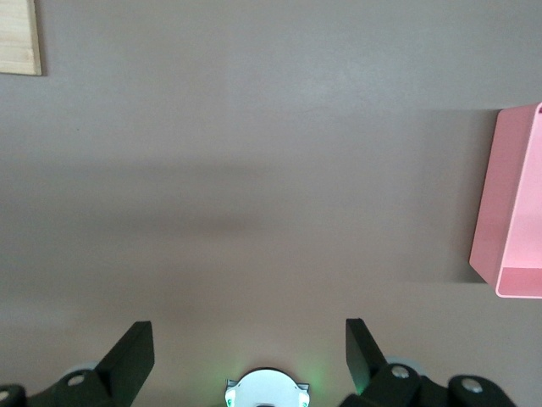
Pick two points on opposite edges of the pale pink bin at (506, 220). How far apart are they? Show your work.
True size ~ 31.8 cm
Opposite edges: (506, 109), (506, 296)
Size in the image = 296 - 109 = 187 px
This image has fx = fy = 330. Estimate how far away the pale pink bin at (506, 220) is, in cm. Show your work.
Depth = focal length * true size / size in the image = 330 * 31.8 / 187 = 56.1 cm
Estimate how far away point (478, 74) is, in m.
0.559
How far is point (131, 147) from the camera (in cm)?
60.4
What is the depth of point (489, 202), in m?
0.586
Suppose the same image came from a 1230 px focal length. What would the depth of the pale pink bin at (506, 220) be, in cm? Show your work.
Depth = focal length * true size / size in the image = 1230 * 31.8 / 187 = 209.2 cm
